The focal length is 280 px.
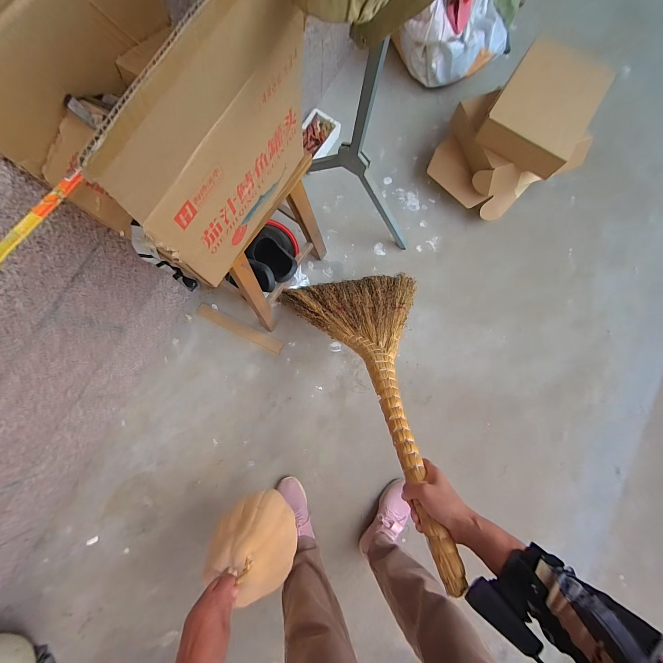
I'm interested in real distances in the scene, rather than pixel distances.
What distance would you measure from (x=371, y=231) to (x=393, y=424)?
2.306 ft

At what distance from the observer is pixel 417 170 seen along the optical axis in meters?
1.032

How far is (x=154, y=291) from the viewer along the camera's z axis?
72.8 cm

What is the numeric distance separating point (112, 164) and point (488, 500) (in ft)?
3.674

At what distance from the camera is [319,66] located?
0.905 m

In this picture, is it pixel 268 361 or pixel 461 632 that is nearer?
pixel 461 632

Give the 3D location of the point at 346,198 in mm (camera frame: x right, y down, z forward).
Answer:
(52, -473, 1009)

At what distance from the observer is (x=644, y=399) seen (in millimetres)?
928

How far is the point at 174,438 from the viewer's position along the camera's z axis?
864mm

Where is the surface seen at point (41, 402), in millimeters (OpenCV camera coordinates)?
(-593, 146, 580)

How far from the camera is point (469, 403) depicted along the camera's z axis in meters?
0.941

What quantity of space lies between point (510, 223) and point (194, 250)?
1055 mm

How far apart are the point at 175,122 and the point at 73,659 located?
132.4 centimetres

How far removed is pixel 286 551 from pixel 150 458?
51.7 centimetres

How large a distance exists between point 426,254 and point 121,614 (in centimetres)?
142.2

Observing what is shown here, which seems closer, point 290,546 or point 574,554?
point 290,546

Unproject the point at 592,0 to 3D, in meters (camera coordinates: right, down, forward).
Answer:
(1.200, -1.520, 1.301)

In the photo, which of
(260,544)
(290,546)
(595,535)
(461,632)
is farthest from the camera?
(595,535)

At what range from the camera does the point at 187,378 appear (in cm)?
88.5

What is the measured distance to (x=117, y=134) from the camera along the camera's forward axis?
6.94 inches

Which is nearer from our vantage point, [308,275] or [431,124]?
[308,275]

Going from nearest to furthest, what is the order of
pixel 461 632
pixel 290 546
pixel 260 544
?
pixel 461 632 → pixel 260 544 → pixel 290 546

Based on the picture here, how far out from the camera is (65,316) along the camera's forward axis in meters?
0.532
